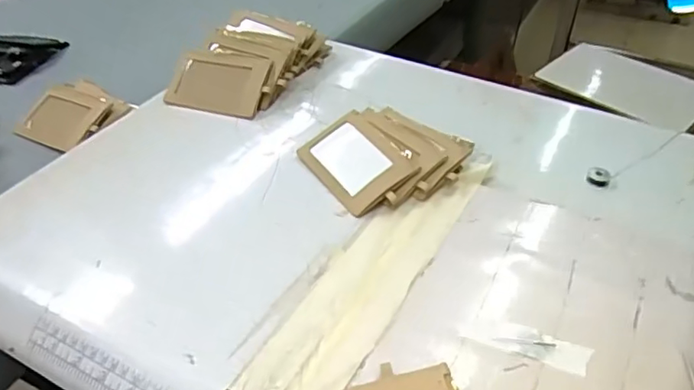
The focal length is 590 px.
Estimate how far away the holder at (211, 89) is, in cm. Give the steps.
Edge pixels: (174, 75), (262, 91)
True span ≈ 9.9 cm
Span in pixels = √((262 - 174)² + (91 - 75)²) = 89 px
Distance = focal length · true span / span in pixels = 590 · 9.9 / 89 = 65.6 cm
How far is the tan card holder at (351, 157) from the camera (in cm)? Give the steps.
Edge pixels: (323, 130), (385, 198)
True span ≈ 8.6 cm
Span in pixels = √((385 - 323)² + (198 - 130)²) = 92 px
Distance = focal length · true span / span in pixels = 590 · 8.6 / 92 = 55.2 cm
